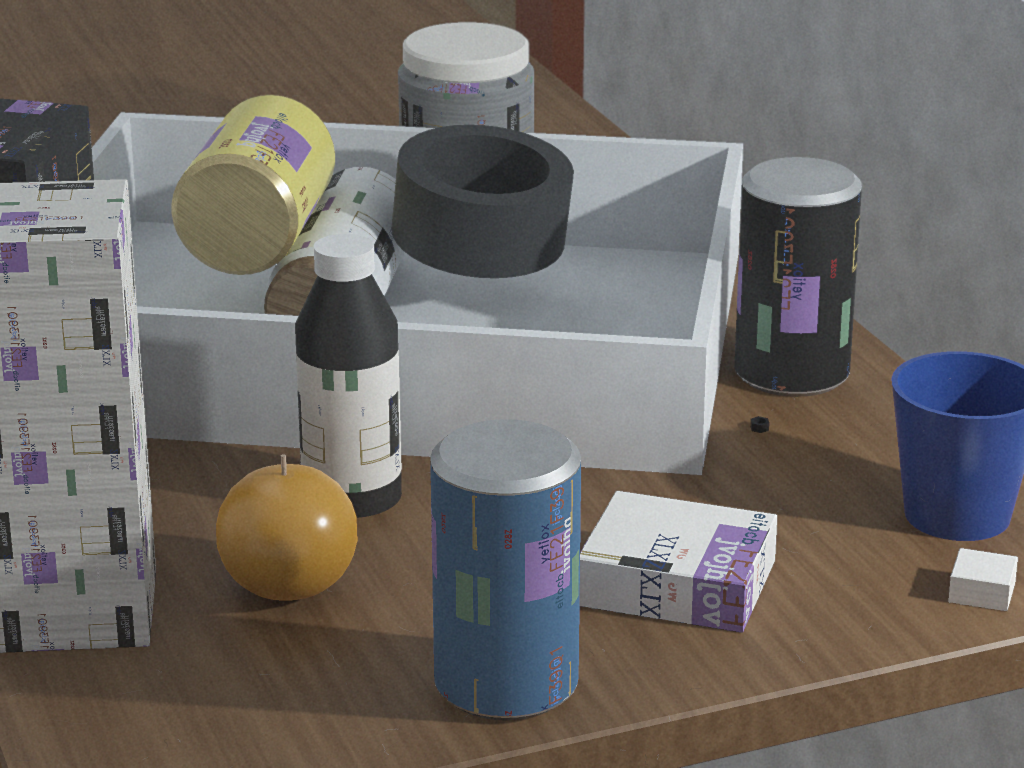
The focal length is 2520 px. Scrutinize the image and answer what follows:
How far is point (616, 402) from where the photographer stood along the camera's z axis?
132.8 cm

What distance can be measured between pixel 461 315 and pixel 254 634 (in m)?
0.368

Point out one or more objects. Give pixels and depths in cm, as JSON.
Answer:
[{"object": "can", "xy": [797, 275], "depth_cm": 138.6}]

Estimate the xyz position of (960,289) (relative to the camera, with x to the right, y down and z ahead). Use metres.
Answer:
(0.331, -0.070, 1.863)

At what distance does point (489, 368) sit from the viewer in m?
1.331

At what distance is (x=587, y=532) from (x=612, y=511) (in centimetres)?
4.0

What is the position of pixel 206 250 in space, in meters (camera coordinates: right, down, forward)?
(-0.175, -0.077, 1.447)

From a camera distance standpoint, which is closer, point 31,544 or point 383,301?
point 31,544

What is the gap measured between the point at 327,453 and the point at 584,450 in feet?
0.477

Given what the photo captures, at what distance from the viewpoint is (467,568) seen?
1.097 metres

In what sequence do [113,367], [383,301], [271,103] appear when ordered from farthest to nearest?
[271,103] > [383,301] > [113,367]

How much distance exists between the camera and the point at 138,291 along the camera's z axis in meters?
1.548

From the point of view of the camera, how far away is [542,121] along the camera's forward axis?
182.5 cm

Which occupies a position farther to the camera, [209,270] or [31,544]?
[209,270]

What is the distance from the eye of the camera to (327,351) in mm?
1258

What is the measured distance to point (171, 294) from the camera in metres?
1.544

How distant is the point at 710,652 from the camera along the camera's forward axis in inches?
46.55

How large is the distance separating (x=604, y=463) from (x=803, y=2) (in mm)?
785
